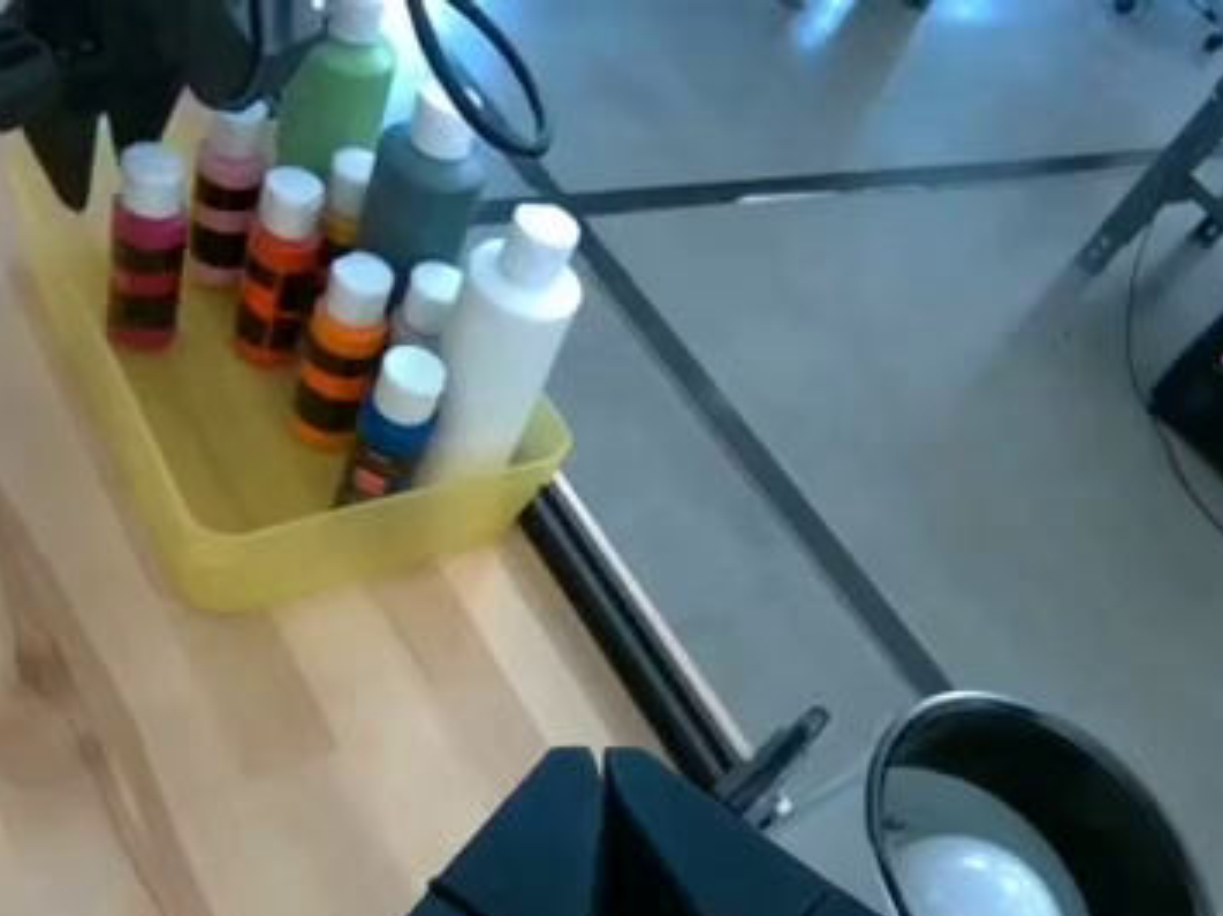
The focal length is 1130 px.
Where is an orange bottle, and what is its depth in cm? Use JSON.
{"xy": [281, 281], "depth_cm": 53.8}
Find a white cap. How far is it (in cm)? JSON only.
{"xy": [357, 298], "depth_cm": 49.0}
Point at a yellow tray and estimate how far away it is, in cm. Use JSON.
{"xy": [233, 485], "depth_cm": 53.0}
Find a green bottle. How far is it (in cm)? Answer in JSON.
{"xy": [340, 84], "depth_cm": 52.1}
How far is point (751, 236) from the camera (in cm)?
241.2
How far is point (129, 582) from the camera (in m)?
0.483
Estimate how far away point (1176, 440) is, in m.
2.478
